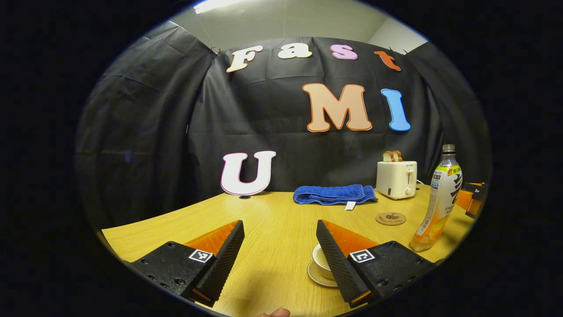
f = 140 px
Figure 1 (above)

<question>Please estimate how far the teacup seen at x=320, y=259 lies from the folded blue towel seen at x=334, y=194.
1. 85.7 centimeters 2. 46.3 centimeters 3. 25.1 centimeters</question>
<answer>2</answer>
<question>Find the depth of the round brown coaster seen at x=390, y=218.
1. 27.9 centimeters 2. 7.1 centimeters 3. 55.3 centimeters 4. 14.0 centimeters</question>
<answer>1</answer>
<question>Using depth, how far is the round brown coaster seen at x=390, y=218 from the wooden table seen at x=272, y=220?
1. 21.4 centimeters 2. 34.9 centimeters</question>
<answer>2</answer>
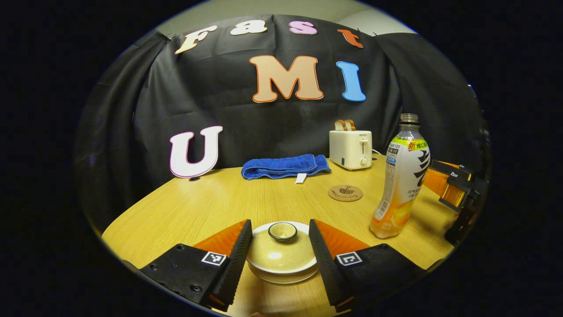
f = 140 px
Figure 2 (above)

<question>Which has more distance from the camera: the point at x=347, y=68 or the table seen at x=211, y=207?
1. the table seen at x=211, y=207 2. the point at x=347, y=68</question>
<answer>2</answer>
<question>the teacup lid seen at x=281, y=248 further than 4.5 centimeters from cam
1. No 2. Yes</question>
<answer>2</answer>
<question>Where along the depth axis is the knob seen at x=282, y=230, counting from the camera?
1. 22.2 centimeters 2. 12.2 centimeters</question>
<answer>2</answer>
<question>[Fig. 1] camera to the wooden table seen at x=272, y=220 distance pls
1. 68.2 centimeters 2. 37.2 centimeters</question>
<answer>2</answer>
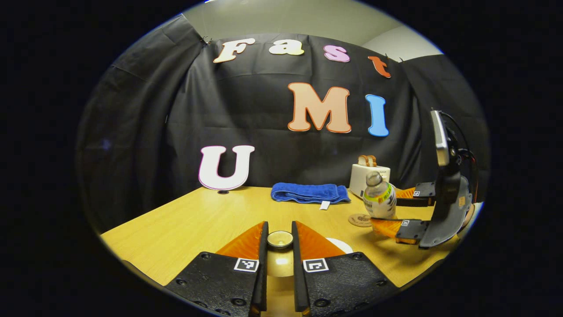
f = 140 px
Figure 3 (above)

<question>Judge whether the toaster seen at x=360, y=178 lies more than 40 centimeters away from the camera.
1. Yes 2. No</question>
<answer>1</answer>
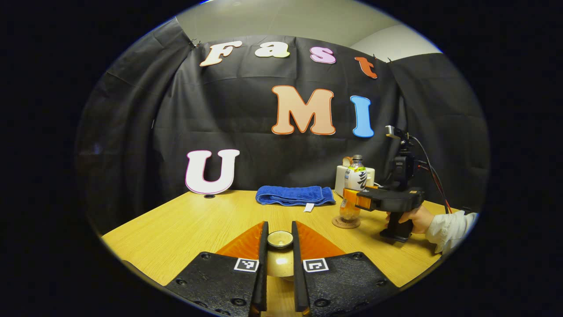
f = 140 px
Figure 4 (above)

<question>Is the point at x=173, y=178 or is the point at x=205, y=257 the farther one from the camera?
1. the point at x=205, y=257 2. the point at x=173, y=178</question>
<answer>2</answer>
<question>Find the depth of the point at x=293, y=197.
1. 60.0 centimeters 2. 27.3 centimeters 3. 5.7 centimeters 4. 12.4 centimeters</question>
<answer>1</answer>
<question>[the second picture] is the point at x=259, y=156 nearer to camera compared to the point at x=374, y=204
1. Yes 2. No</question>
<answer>2</answer>
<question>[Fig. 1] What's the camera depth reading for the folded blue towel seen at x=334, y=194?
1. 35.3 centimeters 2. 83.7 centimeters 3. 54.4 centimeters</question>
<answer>3</answer>
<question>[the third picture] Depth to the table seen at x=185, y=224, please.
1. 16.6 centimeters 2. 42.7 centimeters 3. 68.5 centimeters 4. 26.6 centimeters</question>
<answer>4</answer>
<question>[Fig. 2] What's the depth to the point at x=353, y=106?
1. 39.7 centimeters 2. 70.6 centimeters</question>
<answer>2</answer>
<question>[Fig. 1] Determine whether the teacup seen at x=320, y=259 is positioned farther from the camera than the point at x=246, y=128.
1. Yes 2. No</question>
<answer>2</answer>
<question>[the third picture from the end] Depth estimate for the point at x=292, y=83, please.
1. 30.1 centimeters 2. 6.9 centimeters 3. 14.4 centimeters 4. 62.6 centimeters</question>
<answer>4</answer>
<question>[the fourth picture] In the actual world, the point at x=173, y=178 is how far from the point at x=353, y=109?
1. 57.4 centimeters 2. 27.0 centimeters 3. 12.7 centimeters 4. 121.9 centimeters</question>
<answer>4</answer>
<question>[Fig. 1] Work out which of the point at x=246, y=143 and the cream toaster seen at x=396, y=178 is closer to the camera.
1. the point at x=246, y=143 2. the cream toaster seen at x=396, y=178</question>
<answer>2</answer>
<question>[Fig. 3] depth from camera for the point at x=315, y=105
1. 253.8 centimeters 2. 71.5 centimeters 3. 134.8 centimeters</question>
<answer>2</answer>
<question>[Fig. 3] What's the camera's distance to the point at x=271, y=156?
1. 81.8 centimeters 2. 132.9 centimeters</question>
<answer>1</answer>
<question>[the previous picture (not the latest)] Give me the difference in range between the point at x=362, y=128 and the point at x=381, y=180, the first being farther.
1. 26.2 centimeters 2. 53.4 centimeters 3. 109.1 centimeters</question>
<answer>2</answer>
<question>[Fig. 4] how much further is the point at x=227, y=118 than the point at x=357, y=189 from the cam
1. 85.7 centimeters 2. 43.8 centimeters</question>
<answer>2</answer>
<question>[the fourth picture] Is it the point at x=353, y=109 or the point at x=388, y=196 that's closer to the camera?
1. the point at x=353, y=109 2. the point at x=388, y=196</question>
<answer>2</answer>
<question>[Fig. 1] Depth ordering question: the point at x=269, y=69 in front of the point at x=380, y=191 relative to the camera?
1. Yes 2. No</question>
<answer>2</answer>
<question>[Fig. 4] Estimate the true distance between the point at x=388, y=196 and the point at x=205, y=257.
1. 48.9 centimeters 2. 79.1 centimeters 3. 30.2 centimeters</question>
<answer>3</answer>
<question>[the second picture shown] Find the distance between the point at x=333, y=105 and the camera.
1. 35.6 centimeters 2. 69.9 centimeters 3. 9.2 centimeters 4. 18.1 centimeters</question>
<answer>2</answer>
